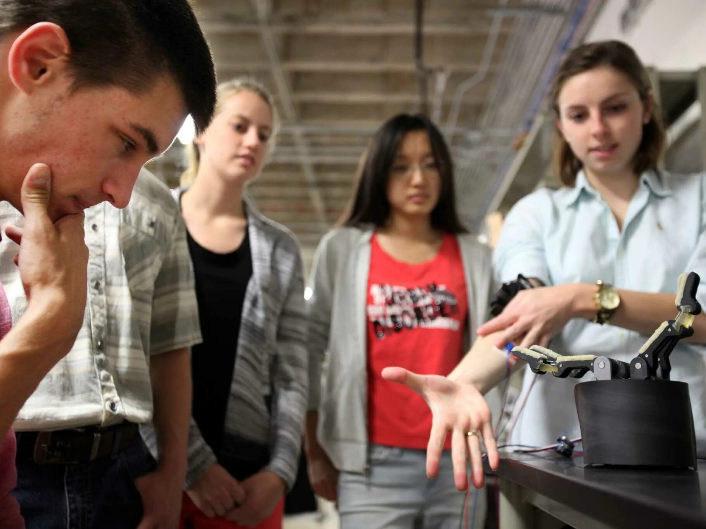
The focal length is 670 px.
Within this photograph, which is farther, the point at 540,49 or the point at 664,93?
the point at 540,49

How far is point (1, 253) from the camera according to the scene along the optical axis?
109 centimetres

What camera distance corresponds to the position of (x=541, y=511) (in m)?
1.05

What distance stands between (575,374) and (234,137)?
1.15m

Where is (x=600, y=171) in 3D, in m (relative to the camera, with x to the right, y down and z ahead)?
(0.52, -0.19, 1.40)

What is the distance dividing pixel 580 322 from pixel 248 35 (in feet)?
12.3

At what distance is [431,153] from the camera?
1880 millimetres

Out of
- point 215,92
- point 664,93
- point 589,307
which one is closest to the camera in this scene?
point 215,92

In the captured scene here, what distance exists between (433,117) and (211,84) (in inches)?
172

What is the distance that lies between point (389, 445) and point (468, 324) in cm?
37

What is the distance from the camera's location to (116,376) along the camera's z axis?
3.58ft

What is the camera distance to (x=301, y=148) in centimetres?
552

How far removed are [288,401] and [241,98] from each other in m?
0.80

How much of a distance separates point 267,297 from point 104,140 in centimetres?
87

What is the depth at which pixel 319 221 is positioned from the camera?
25.9ft

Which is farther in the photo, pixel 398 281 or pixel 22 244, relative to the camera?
pixel 398 281

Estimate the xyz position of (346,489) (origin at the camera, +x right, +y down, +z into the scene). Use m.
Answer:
(-0.02, 0.52, 1.56)

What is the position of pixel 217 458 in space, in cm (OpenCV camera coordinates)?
(-30, 43, 148)

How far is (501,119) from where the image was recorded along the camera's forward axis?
4.84 metres

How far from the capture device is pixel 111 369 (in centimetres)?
109

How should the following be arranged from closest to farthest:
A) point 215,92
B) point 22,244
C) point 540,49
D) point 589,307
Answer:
point 22,244 → point 215,92 → point 589,307 → point 540,49

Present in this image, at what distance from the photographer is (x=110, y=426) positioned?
1070mm
